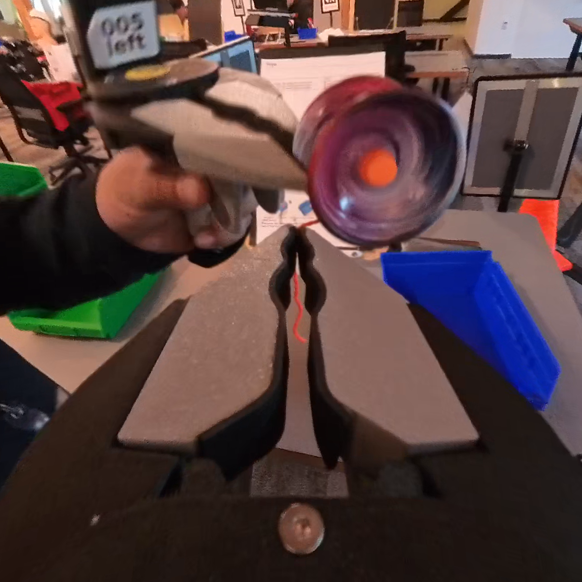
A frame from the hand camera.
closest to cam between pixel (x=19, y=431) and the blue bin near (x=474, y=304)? pixel (x=19, y=431)
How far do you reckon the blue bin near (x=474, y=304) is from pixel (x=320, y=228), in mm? 357 mm
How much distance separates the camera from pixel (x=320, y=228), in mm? 849 mm
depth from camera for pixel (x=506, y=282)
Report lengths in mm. 648 mm
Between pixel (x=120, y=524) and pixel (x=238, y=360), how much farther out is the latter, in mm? 28 mm
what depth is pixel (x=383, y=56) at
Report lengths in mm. 805 mm
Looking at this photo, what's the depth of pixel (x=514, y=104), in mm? 909 mm
